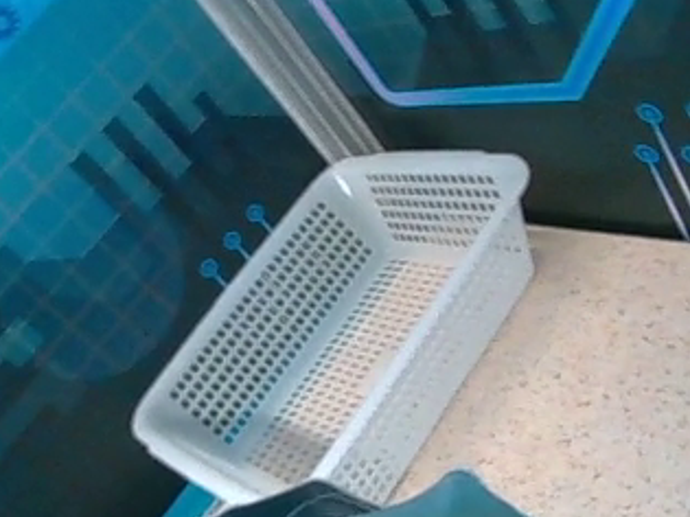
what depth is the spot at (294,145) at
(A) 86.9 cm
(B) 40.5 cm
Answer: A
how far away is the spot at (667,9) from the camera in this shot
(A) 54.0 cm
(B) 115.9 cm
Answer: A
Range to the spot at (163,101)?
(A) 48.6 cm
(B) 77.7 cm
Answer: B
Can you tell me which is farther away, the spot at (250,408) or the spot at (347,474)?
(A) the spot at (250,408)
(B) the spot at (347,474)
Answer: A
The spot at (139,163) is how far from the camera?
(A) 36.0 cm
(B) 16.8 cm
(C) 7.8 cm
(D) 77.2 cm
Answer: D
